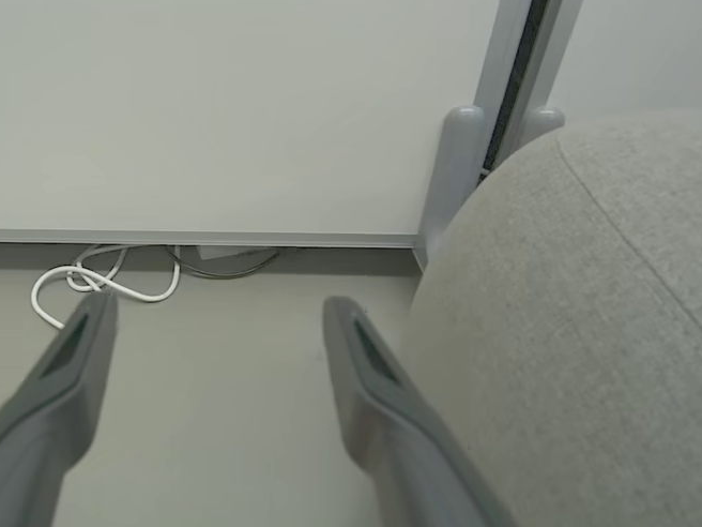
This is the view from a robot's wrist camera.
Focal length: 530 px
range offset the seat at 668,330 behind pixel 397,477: 11.5cm.
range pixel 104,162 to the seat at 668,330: 54.4cm.
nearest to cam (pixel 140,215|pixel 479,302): Pixel 479,302.
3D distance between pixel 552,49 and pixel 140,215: 46.7cm.
